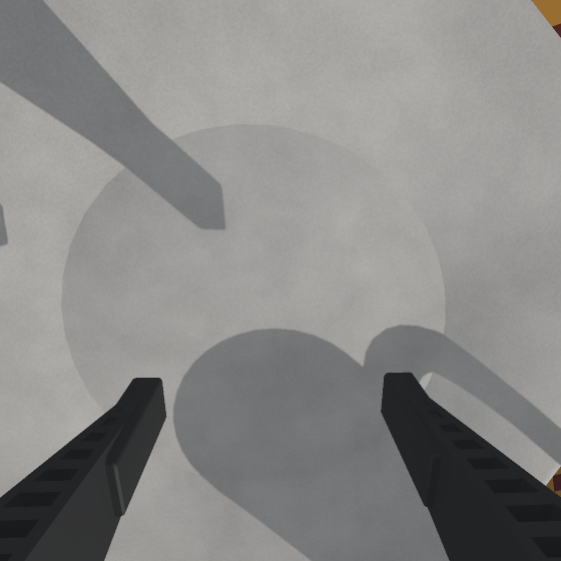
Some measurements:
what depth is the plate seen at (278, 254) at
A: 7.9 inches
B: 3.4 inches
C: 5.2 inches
C
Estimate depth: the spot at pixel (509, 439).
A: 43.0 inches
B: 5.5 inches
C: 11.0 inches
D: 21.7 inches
B
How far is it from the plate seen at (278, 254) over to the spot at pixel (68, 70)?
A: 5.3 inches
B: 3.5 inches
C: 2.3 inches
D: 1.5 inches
B
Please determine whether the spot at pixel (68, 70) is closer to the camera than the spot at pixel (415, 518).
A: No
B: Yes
B
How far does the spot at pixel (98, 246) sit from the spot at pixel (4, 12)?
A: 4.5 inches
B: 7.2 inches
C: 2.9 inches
C
